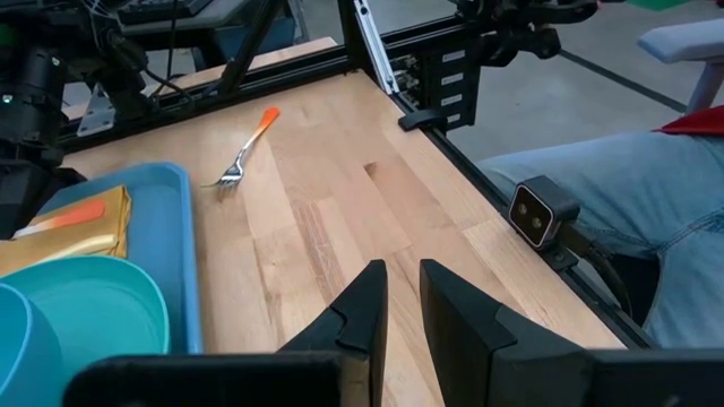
Facing the same way as the lens, would the fork located at <230, 180> be off to your right or left? Left
Is a left pan the correct fix for the tray located at <162, 249> being off-centre? Yes
When packing items in order from the camera's right side to its left side, would the gripper be packed before the fork located at <230, 180>? Yes
